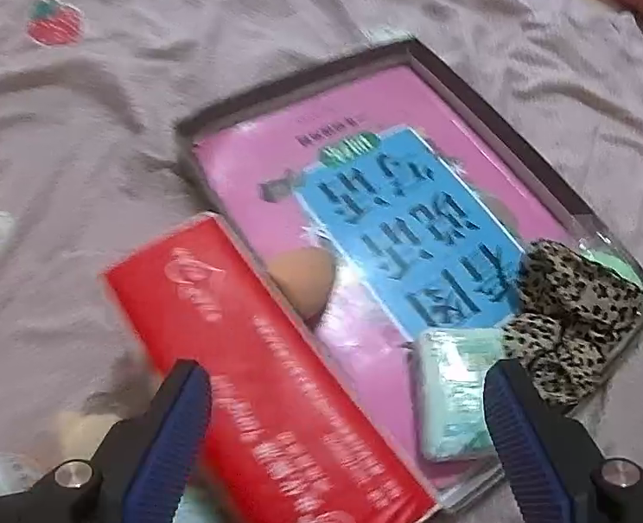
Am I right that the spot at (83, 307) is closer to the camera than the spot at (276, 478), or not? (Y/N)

N

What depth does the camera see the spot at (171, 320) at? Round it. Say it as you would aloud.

twenty-three centimetres

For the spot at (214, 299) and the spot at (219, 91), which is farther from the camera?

the spot at (219, 91)

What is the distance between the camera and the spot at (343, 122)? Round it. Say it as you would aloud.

forty centimetres

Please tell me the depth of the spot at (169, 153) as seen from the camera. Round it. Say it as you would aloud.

thirty-six centimetres

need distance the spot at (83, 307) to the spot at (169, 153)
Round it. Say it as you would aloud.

twelve centimetres

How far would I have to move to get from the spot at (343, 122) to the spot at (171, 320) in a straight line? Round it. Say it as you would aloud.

twenty-three centimetres

